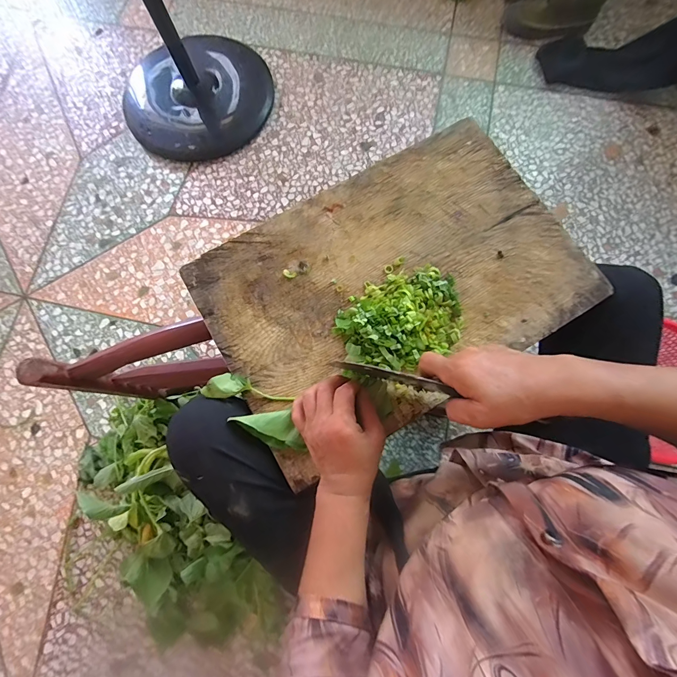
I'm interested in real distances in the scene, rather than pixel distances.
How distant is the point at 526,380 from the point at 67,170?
4.116 ft

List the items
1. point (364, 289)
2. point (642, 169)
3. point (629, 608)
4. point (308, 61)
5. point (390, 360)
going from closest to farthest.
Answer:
point (629, 608) → point (390, 360) → point (364, 289) → point (642, 169) → point (308, 61)

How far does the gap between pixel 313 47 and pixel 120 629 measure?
155.7 cm

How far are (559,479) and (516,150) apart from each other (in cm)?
95.5

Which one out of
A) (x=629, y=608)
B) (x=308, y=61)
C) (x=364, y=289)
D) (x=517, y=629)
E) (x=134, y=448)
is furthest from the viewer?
(x=308, y=61)

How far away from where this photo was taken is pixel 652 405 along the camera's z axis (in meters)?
0.266

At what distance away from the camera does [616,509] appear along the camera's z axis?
22.7cm

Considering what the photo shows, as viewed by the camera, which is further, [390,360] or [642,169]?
[642,169]

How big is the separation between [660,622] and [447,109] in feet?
3.726

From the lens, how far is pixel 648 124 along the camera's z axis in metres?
0.923

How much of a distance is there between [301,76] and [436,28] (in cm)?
43.1

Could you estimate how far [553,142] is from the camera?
93.8 cm

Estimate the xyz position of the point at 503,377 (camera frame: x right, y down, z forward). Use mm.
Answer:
(142, 34, 299)

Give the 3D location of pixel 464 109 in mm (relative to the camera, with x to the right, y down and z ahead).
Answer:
(350, -635, 965)

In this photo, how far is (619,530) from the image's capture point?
8.38 inches

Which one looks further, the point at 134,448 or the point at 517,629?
the point at 134,448

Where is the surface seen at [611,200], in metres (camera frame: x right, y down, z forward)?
(0.706, -0.357, 0.899)

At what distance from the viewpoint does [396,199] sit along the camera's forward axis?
494 millimetres

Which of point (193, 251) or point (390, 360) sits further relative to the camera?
point (193, 251)

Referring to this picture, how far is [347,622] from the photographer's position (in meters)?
0.311

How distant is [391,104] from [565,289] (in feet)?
2.676

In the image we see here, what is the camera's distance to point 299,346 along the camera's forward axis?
1.476ft

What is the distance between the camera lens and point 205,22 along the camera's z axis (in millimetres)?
1065
